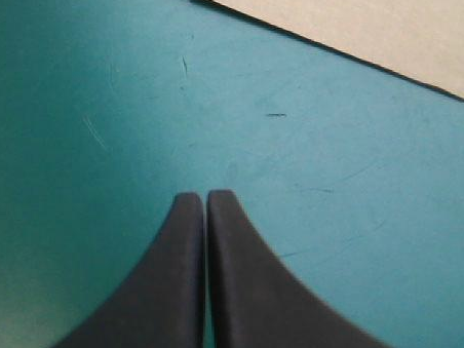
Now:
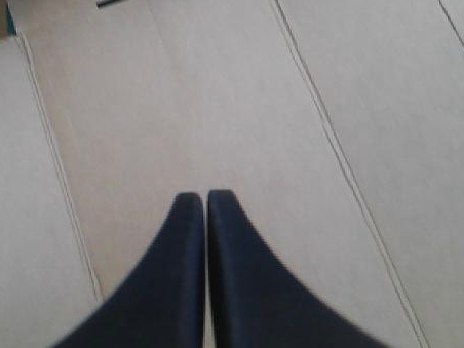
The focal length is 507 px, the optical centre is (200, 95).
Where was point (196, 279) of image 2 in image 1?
on the gripper
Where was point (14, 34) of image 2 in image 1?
out of view
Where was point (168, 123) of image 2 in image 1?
out of view
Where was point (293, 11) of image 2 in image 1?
out of view
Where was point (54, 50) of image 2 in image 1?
out of view
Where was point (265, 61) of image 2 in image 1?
out of view
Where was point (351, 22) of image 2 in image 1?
out of view
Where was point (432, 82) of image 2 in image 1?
out of view
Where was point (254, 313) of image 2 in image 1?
on the gripper
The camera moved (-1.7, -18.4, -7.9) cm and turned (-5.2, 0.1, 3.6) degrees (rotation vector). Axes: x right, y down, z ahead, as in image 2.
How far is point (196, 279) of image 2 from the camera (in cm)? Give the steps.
In image 1: it moves with the camera, so can't triangulate
Depth by eye ≈ 8.3 cm
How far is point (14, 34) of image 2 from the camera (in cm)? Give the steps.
In image 1: out of view, so can't triangulate
Depth by eye ≈ 35.6 cm
